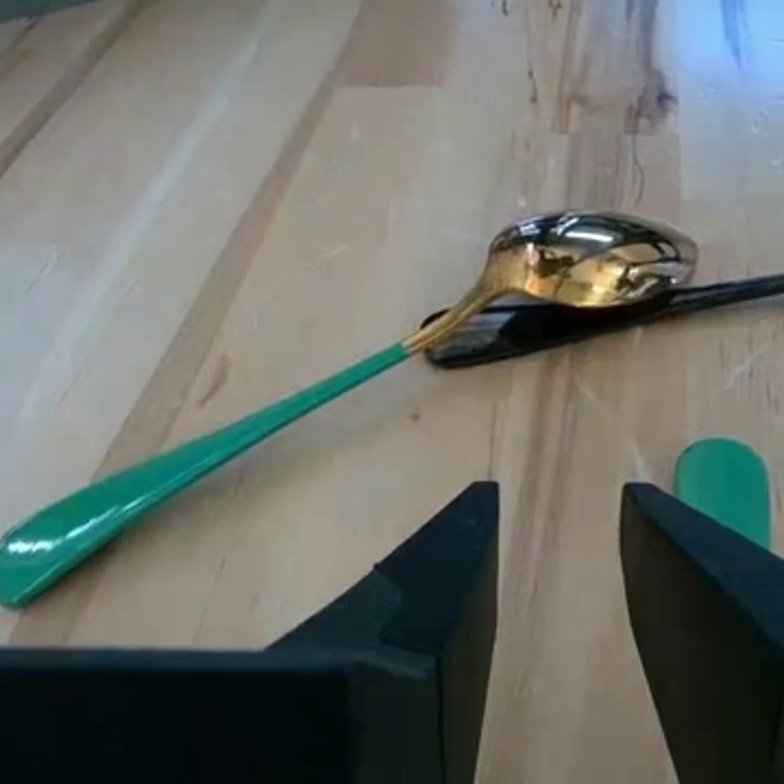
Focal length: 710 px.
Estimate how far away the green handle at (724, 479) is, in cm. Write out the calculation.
True size ≈ 2.1 cm
Opposite edges: (683, 456), (770, 505)
Size in the image = √((770 - 683)² + (505 - 456)²) = 100 px
Distance = focal length · true size / size in the image = 710 · 2.1 / 100 = 14.9 cm
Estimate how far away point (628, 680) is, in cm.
13.8
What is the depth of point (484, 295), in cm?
18.5
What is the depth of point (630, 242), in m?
0.20
